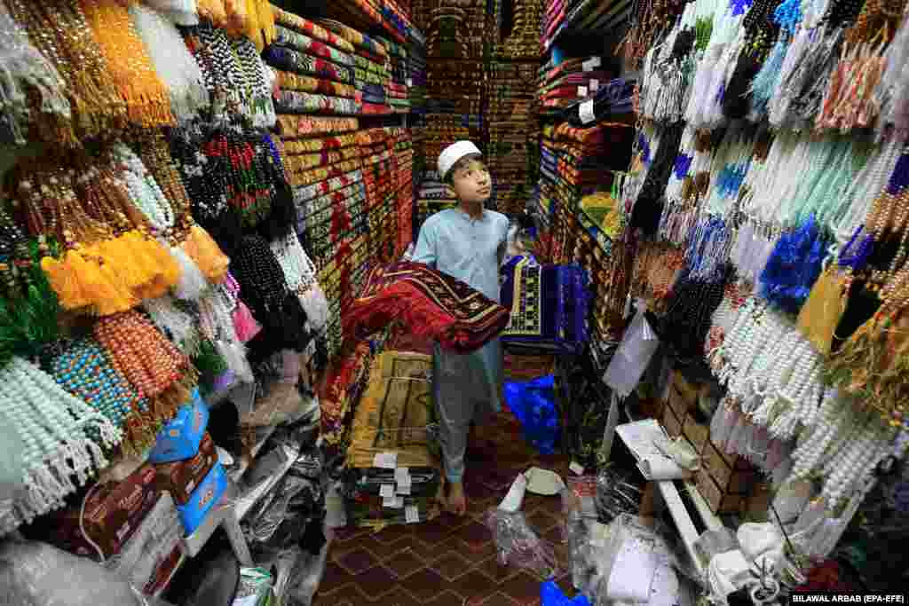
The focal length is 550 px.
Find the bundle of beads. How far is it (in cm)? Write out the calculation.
Position in the image: (105, 391)
Edge pixels: (65, 349), (153, 442)
Span in pixels = √((153 − 65)² + (442 − 349)²) = 128 px
True span ≈ 23.4 cm
Distance = focal length × true span / span in pixels = 550 × 23.4 / 128 = 100.5 cm
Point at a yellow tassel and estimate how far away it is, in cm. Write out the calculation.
Position in the image: (206, 254)
Edge pixels: (189, 229), (223, 278)
Span in pixels = √((223 − 189)² + (278 − 229)²) = 60 px
True span ≈ 13.5 cm
Distance = focal length × true span / span in pixels = 550 × 13.5 / 60 = 123.8 cm
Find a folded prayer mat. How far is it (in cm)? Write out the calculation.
Position in the image: (426, 307)
Edge pixels: (361, 295), (506, 322)
Span in pixels = √((506 − 361)² + (322 − 295)²) = 147 px
True span ≈ 50.9 cm
Distance = focal length × true span / span in pixels = 550 × 50.9 / 147 = 190.4 cm
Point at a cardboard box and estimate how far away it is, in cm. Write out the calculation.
Position in the image: (107, 515)
Edge pixels: (61, 547), (154, 484)
Span in pixels = √((154 − 61)² + (547 − 484)²) = 112 px
True span ≈ 21.4 cm
Distance = focal length × true span / span in pixels = 550 × 21.4 / 112 = 105.1 cm
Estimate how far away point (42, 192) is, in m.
0.985
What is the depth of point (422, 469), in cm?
223.6
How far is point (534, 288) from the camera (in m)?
2.612
